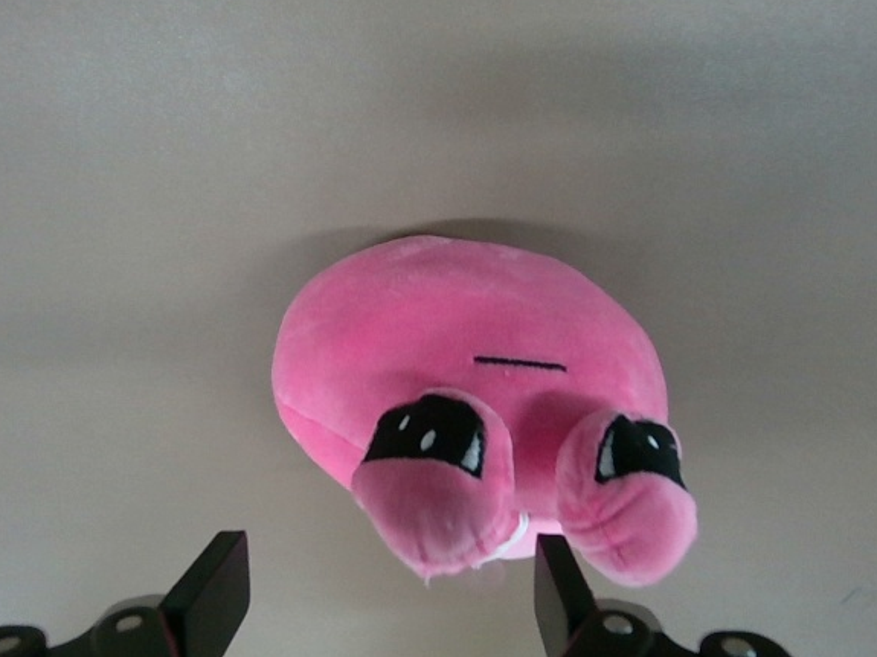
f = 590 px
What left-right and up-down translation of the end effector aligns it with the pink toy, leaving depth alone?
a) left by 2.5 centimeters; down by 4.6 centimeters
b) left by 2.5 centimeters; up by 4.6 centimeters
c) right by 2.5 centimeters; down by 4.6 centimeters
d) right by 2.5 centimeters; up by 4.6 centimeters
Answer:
d)
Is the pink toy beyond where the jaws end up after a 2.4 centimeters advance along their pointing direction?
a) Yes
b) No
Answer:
a)
